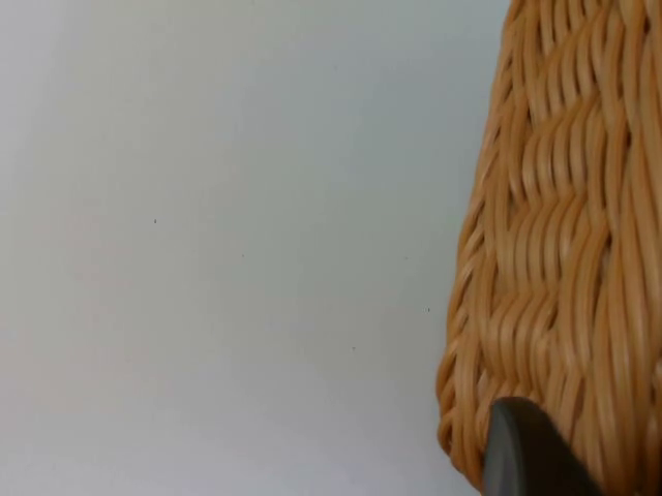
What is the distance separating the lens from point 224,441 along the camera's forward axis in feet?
0.785

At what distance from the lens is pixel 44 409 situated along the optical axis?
0.695 ft

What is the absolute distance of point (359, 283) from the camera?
10.83 inches

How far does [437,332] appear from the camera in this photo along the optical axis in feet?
0.964

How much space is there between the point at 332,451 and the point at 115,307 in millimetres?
104

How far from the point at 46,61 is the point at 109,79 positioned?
2.1cm

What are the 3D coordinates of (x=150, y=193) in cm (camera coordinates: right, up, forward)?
(-6.9, 2.4, 23.7)

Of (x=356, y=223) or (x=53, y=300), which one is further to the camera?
(x=356, y=223)

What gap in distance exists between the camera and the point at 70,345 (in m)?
0.218

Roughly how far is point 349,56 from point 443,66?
5.3cm

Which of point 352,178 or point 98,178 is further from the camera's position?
point 352,178

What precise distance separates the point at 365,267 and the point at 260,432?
83 mm

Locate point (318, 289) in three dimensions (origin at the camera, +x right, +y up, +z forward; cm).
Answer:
(-0.7, -1.3, 26.5)

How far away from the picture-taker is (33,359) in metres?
0.212

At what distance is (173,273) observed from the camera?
23.8 centimetres

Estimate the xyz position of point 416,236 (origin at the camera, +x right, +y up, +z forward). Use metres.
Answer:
(0.038, 0.011, 0.293)

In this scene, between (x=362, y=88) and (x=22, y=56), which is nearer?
(x=22, y=56)

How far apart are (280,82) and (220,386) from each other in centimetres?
12.8

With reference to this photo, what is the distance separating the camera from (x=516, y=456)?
9.5cm

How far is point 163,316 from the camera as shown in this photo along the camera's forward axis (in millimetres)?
234

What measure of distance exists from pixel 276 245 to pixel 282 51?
0.276 feet
